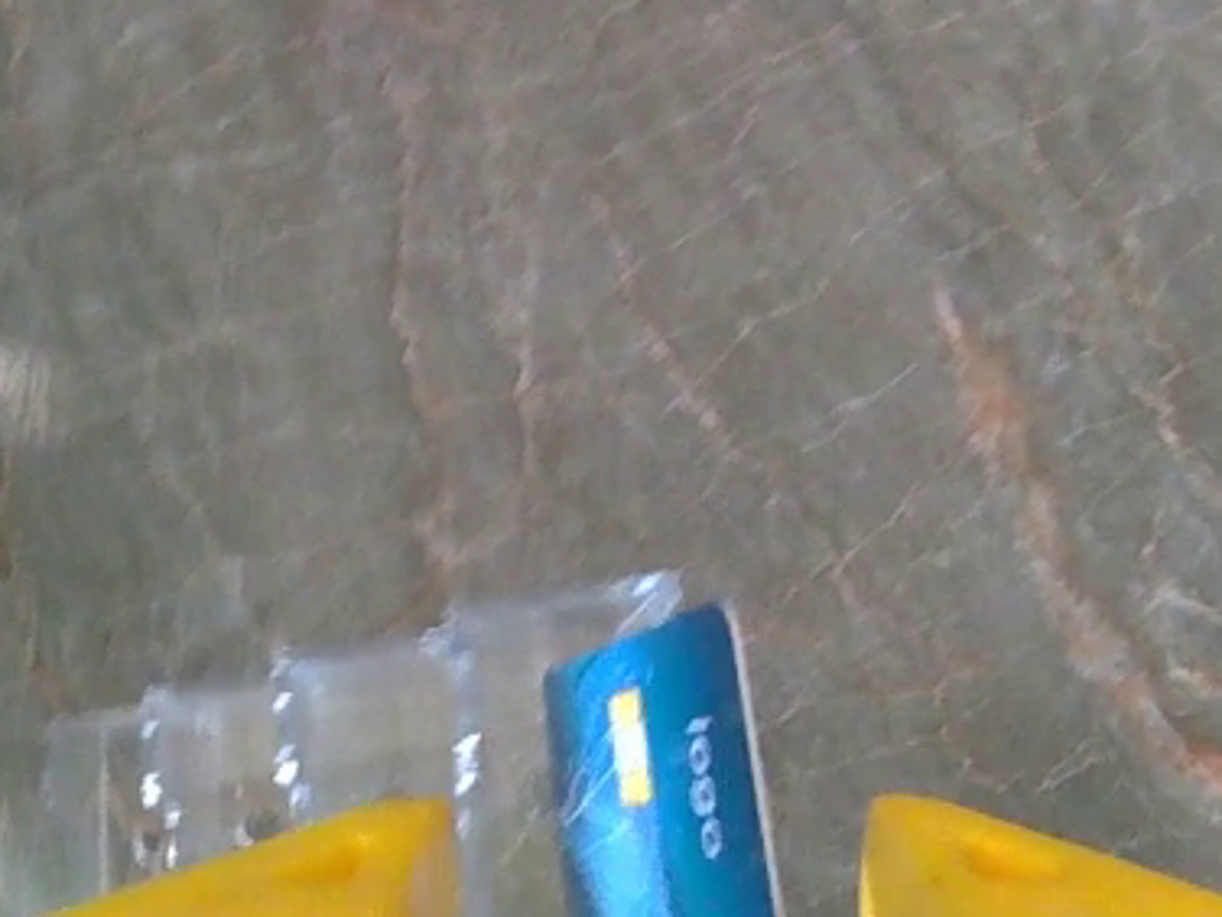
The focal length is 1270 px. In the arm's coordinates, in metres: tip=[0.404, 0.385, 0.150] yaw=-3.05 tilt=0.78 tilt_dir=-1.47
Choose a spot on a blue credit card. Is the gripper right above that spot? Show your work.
Blue credit card: at (664, 847)
Going straight down, the gripper lands at: (666, 848)
Offset right in the image ≈ 0.000 m
Offset up in the image ≈ 0.001 m
Image right, in the arm's axes = (cos(yaw), sin(yaw)) = (cos(-3.05), sin(-3.05)) = (-0.996, -0.091)
Image up, in the arm's axes = (-sin(yaw), cos(yaw)) = (0.091, -0.996)
Move = offset right × image right + offset up × image up = 0.000 × (-0.996, -0.091) + 0.001 × (0.091, -0.996) = (0.000, -0.001) m
Goal = tip + move = (0.404, 0.385) + (0.000, -0.001) = (0.404, 0.384) m
Distance to move = √(0.000² + (-0.001)²) = 0.001 m
Lined up (within 0.02 m)? 0.001 < 0.02, so yes
